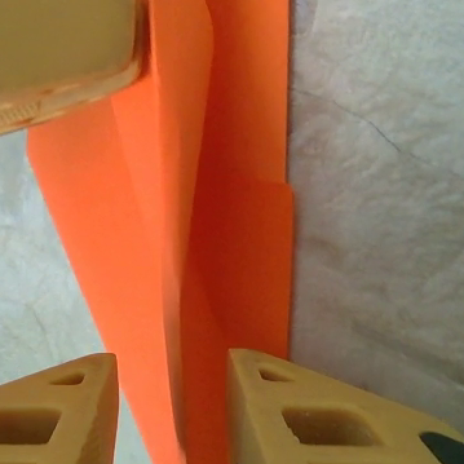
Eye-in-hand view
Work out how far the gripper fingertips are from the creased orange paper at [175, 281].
The gap is 1.7 centimeters.
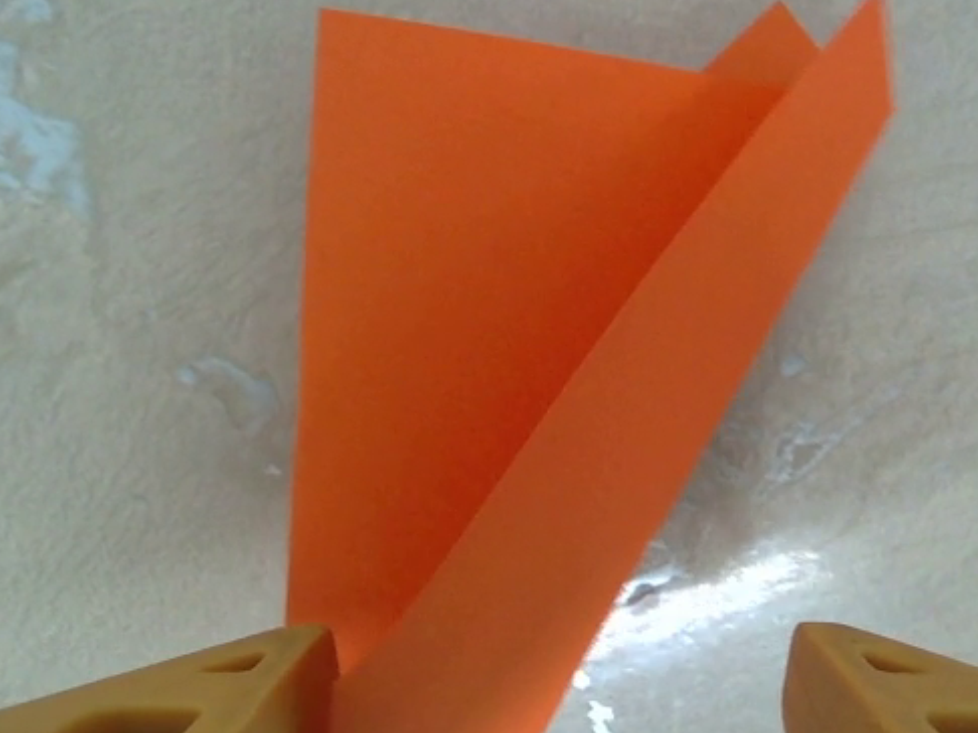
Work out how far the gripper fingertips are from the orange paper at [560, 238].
The gap is 5.2 centimeters.
